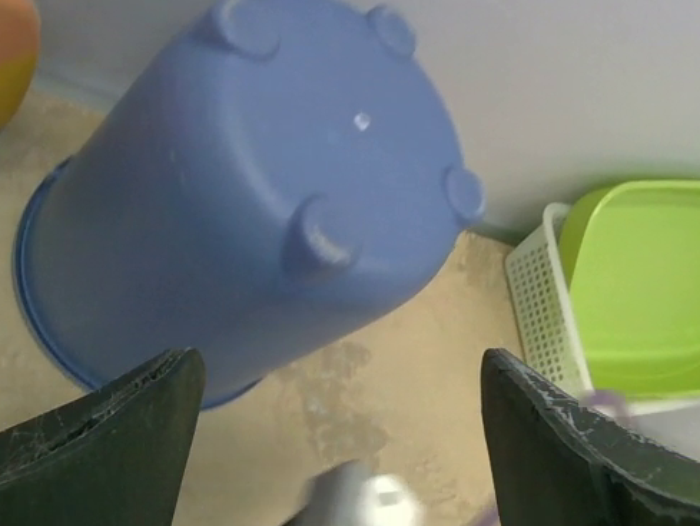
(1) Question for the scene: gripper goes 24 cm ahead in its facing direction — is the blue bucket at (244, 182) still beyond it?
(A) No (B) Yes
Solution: A
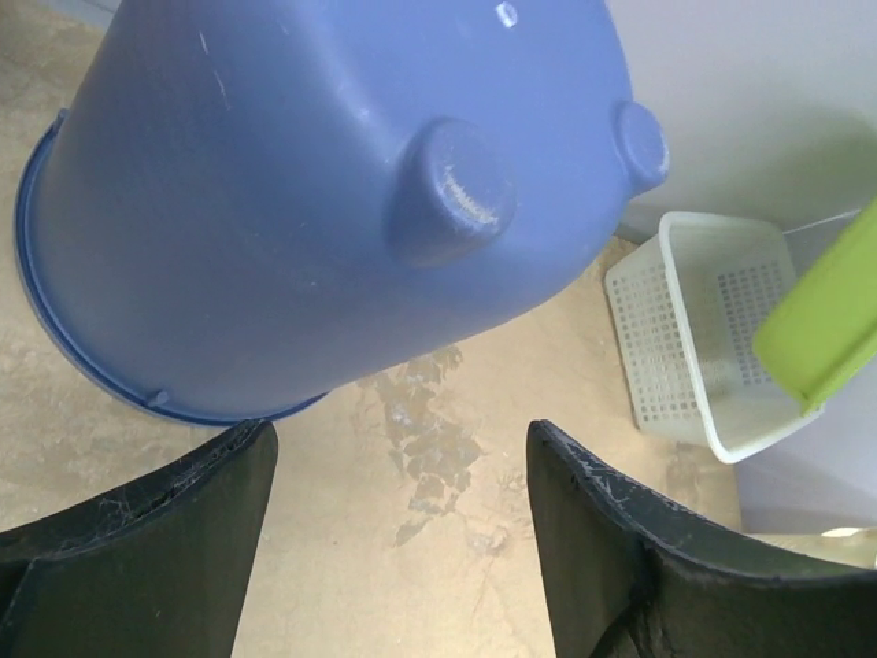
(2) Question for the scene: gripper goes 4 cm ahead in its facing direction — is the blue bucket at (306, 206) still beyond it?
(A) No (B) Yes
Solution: B
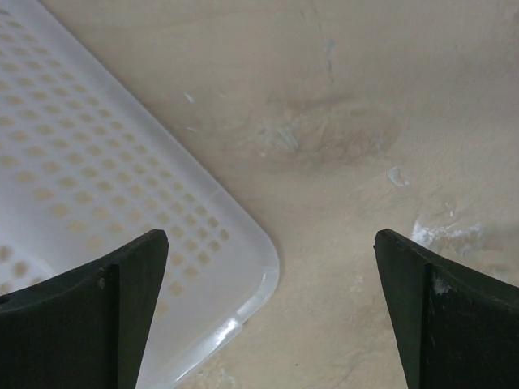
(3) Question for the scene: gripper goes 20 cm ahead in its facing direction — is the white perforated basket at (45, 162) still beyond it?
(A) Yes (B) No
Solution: B
